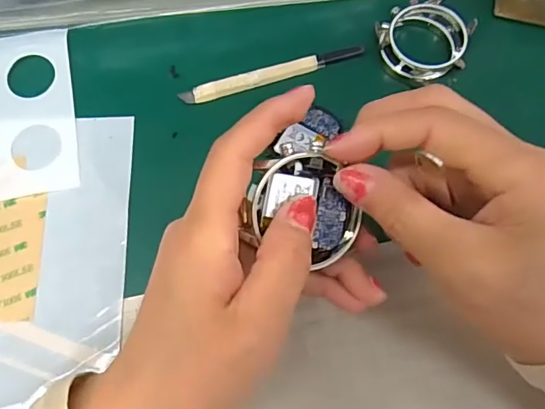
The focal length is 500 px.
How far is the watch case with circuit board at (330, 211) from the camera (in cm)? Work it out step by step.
Opposite edges: (311, 151), (312, 271)
Real span across the view ~ 4.6 cm
Apparent span = sqrt((312 - 311)**2 + (271 - 151)**2) = 120 px
Depth = focal length * real span / apparent span = 500 * 4.6 / 120 = 19.2 cm
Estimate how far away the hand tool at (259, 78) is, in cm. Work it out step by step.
Opposite edges: (180, 99), (362, 47)
Real span across the view ~ 11.3 cm
Apparent span = sqrt((362 - 180)**2 + (99 - 47)**2) = 189 px
Depth = focal length * real span / apparent span = 500 * 11.3 / 189 = 29.9 cm
